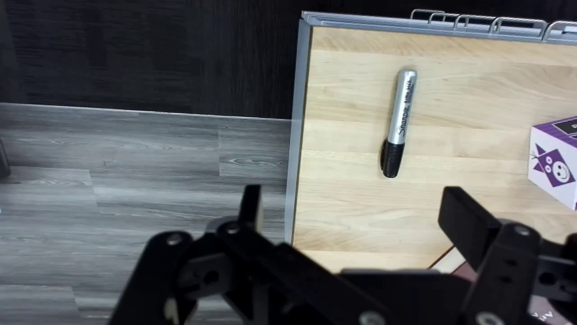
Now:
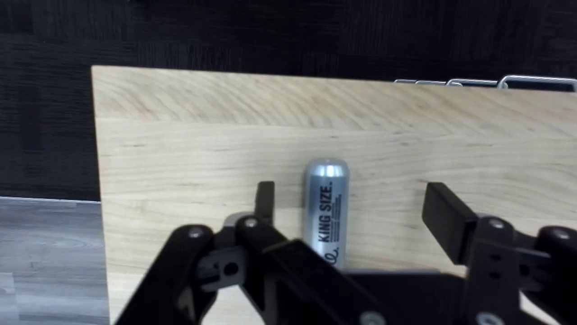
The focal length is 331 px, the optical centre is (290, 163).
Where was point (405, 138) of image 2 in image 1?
[440, 60]
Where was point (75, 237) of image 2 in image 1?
[139, 141]
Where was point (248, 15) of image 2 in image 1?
out of view
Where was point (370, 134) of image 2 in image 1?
[426, 58]
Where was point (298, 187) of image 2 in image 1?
[392, 82]
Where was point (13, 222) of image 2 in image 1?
[87, 128]
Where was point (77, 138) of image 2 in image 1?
[137, 56]
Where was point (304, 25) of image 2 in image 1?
out of view
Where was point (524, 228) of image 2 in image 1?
[485, 101]
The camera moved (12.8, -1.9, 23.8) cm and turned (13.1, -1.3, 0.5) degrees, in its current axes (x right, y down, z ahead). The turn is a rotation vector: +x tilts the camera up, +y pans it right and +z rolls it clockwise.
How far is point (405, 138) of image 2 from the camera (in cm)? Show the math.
In image 1: (440, 60)
Lens distortion: small
Corrected for the turn = (440, 60) rotated by (-13.1, 1.3, -0.5) degrees = (442, 137)
Parallax in x = 442 - 405 = 37 px
Pixels from centre = 442 - 290 = 152 px
Depth = (focal length * move right - pixels from centre * move ahead) / parallax = (331 * 12.8 - 152 * 23.8) / 37 = (4236.8 - 3617.6) / 37 = 619.2 / 37 = 16.7 cm
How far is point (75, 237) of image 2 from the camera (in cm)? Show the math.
In image 1: (139, 141)
Lens distortion: small
Corrected for the turn = (139, 141) rotated by (-13.1, 1.3, -0.5) degrees = (146, 218)
Parallax in x = 146 - 75 = 71 px
Pixels from centre = 146 - 290 = -144 px
Depth = (focal length * move right - pixels from centre * move ahead) / parallax = (331 * 12.8 - (-144) * 23.8) / 71 = (4236.8 - (-3427.2)) / 71 = 7664 / 71 = 107.9 cm
